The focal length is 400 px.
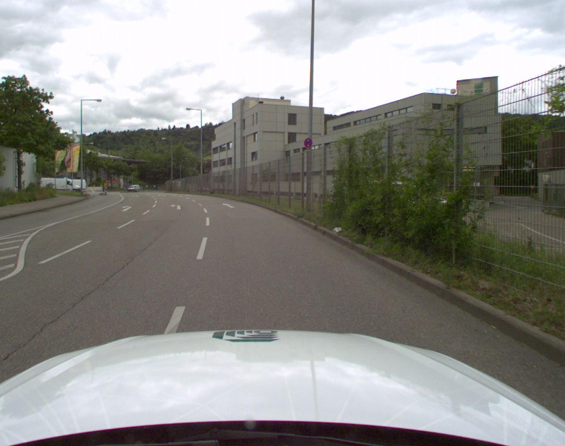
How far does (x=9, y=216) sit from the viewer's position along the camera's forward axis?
18758 millimetres

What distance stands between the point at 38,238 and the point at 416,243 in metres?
10.1

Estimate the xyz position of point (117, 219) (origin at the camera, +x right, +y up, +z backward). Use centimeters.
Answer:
(-744, 16, -1718)

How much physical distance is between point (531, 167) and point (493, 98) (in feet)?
3.64

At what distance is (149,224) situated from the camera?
580 inches

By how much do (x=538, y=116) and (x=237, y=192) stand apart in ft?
101

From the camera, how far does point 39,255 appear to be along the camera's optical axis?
8.31 m

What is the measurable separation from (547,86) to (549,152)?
0.75 m

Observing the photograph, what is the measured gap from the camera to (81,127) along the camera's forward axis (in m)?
43.4

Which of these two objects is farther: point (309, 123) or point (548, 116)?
point (309, 123)

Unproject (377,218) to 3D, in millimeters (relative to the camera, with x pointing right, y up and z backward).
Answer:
(1961, 115, -8723)

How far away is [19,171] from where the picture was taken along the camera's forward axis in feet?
101

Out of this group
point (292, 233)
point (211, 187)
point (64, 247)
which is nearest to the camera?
point (64, 247)

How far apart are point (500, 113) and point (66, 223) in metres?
15.7

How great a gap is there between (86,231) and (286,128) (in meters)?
63.2

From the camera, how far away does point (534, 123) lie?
4539 millimetres

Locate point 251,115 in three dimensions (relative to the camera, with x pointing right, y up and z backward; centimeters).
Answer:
(-629, 2044, -7460)

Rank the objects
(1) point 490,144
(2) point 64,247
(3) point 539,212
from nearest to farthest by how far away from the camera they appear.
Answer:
1. (3) point 539,212
2. (1) point 490,144
3. (2) point 64,247

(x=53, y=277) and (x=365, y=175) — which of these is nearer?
(x=53, y=277)

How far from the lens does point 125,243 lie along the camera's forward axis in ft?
32.6

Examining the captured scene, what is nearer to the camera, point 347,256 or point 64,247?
point 347,256

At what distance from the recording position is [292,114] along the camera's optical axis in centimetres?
7292

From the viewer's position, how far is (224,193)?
40616 mm
